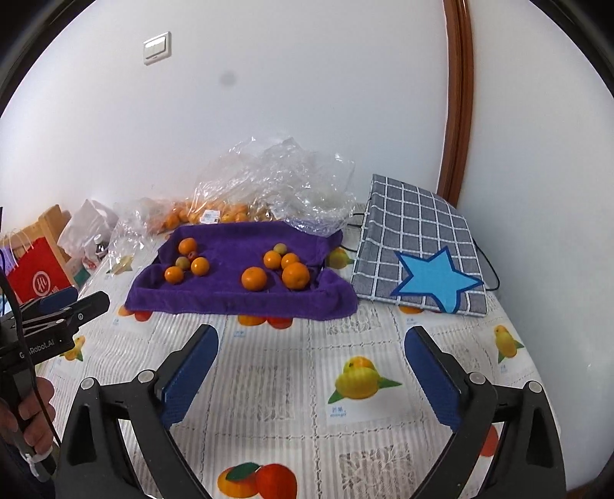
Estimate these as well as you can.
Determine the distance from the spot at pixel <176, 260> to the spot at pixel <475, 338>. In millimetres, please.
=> 535 millimeters
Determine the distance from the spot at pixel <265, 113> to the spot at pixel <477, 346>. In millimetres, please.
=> 655 millimeters
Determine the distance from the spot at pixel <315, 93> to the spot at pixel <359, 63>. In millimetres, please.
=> 143 millimeters
